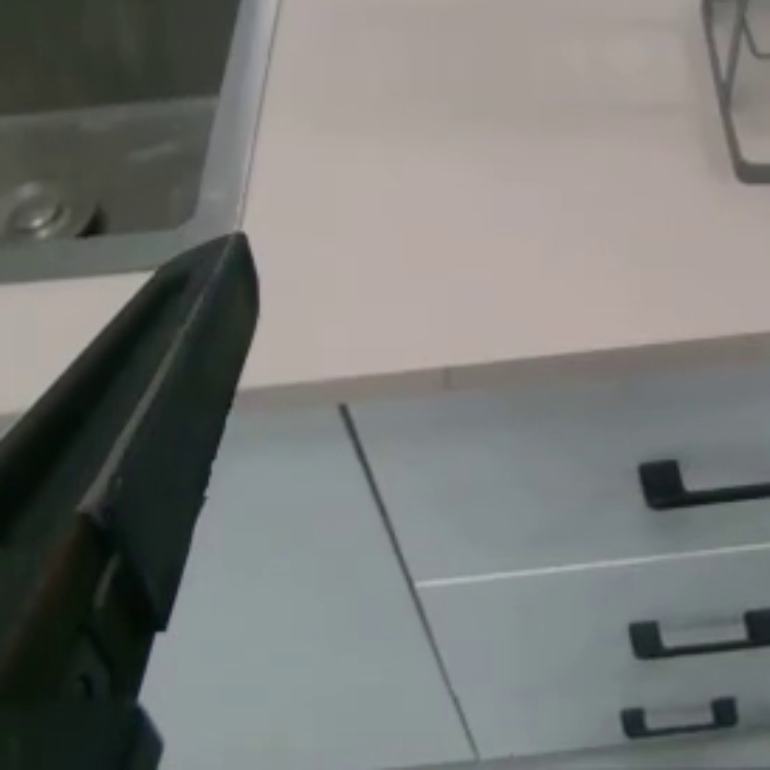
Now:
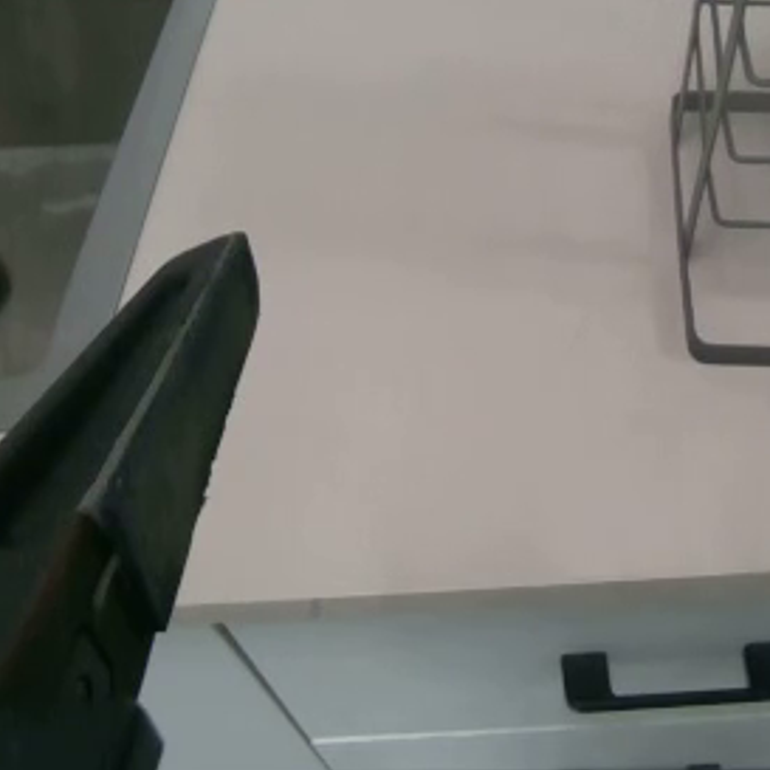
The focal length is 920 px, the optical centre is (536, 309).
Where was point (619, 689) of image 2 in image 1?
[690, 486]
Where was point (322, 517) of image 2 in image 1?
[450, 305]
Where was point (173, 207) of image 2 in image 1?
[286, 96]
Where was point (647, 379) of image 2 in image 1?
[704, 195]
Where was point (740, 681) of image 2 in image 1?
out of view
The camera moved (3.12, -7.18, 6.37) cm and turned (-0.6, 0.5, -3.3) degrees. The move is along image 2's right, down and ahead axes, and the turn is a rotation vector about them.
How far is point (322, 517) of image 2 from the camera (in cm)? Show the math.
In image 1: (450, 305)
Lens distortion: small
Without the rotation = (450, 305) rotated by (0.6, -0.5, 3.3) degrees = (443, 290)
Parallax in y = 290 - 517 = -227 px
Pixels from centre = 290 - 309 = -19 px
Depth = (focal length * move down - pixels from centre * move ahead) / parallax = (920 * (-7.18) - (-19) * 6.37) / (-227) = (-6605.6 - (-121.03)) / (-227) = -6484.57 / (-227) = 28.6 cm
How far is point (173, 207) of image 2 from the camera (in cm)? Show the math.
In image 1: (286, 96)
Lens distortion: small
Without the rotation = (286, 96) rotated by (0.6, -0.5, 3.3) degrees = (290, 71)
Parallax in y = 71 - 207 = -136 px
Pixels from centre = 71 - 309 = -238 px
Depth = (focal length * move down - pixels from centre * move ahead) / parallax = (920 * (-7.18) - (-238) * 6.37) / (-136) = (-6605.6 - (-1516.06)) / (-136) = -5089.54 / (-136) = 37.4 cm
